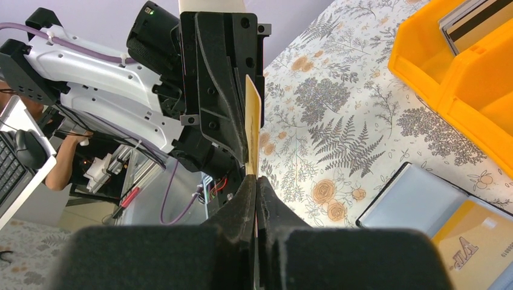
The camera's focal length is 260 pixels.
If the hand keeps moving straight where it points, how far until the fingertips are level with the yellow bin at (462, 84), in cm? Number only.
15.0

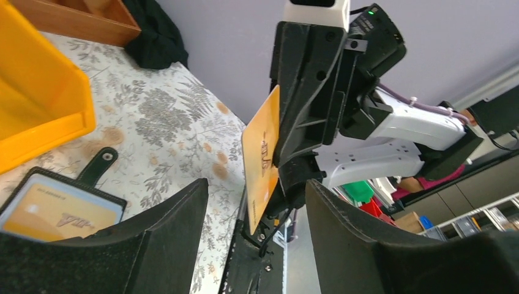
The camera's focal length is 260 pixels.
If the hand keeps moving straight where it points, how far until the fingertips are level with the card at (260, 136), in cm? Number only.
1.9

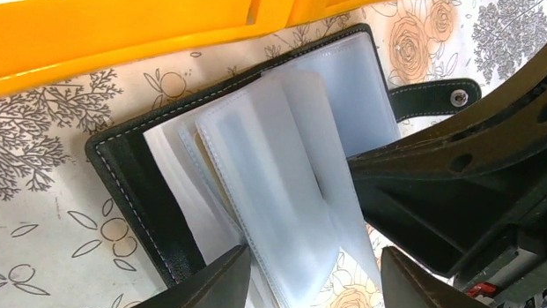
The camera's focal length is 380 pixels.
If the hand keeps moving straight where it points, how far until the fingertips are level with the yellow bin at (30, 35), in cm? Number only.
0.8

